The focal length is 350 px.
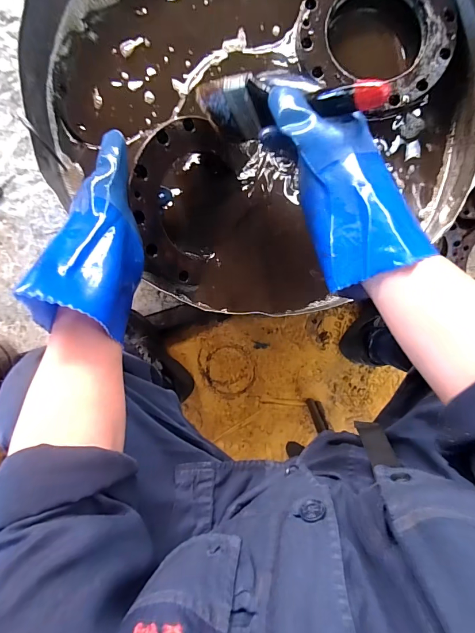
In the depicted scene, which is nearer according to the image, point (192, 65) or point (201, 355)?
point (192, 65)

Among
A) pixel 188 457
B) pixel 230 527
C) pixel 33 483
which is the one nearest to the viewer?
pixel 33 483

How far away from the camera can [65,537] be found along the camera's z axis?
0.796 ft

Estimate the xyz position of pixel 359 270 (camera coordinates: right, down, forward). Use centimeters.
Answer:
(10.8, -4.1, 30.6)

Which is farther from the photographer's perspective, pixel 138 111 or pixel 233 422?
pixel 233 422

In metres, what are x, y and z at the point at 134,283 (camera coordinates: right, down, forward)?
(-0.105, -0.034, 0.361)

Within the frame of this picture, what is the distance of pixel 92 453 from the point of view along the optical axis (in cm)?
27.5

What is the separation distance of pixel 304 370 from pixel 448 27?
2.086 feet

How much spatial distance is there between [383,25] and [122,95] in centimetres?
41.7

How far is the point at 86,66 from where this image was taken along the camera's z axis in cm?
47.0

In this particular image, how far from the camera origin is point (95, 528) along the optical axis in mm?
255

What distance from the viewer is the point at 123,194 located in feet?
1.13

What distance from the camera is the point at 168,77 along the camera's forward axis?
473 millimetres

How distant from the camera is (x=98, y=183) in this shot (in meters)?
0.32

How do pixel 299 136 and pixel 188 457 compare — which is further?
pixel 188 457

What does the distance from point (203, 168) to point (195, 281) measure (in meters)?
0.15

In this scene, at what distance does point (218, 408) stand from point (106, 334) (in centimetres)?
55.0

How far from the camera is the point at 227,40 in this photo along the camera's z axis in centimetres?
47.4

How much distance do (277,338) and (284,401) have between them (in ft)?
0.50

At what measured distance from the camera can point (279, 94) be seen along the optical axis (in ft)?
1.11

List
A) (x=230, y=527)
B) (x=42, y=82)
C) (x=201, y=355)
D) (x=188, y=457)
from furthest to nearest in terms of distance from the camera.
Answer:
(x=201, y=355)
(x=42, y=82)
(x=188, y=457)
(x=230, y=527)

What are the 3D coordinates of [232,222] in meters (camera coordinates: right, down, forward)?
(-0.007, -0.128, 0.477)

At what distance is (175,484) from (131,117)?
46.6 cm
